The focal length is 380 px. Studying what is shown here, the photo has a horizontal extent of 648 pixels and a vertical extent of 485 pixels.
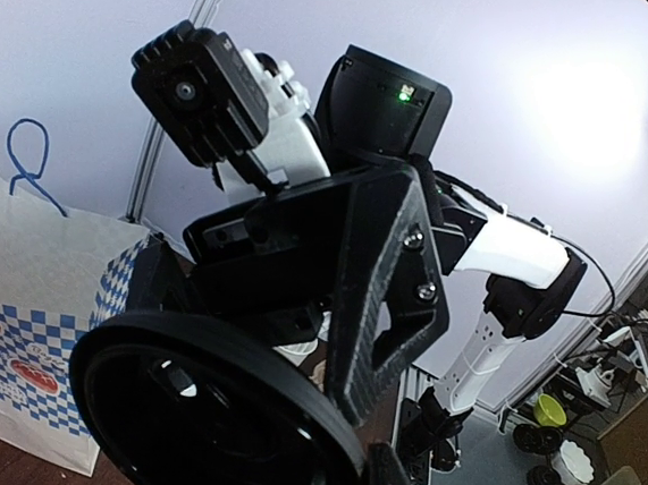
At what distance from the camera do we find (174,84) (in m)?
0.120

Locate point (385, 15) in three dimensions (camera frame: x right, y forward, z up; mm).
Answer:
(104, 596, 407)

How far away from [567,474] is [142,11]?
1266 millimetres

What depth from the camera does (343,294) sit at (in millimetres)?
100

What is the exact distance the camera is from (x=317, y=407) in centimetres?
7.1

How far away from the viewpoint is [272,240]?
156 millimetres

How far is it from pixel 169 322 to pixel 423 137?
19.2cm

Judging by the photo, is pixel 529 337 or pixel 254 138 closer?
pixel 254 138

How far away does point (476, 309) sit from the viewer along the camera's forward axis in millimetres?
757

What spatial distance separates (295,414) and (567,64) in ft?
2.415

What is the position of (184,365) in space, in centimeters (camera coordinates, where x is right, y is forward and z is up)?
(-3.0, 7.4, -2.6)

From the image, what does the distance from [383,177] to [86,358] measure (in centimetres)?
10.8

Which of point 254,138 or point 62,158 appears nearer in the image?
point 254,138

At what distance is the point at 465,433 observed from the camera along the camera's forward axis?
2.318 ft

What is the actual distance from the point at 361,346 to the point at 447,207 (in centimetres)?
18.3

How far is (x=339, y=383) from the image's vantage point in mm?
83

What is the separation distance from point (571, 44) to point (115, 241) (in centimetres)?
76.0

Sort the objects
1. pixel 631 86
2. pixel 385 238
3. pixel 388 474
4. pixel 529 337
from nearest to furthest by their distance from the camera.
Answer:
pixel 388 474 → pixel 385 238 → pixel 529 337 → pixel 631 86

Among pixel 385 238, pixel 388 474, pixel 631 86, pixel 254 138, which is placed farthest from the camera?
pixel 631 86

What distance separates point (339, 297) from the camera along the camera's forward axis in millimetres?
99

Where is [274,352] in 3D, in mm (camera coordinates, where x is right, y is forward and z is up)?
(-10, 75, -22)

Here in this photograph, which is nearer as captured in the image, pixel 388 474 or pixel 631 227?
pixel 388 474

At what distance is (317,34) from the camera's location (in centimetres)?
63.4
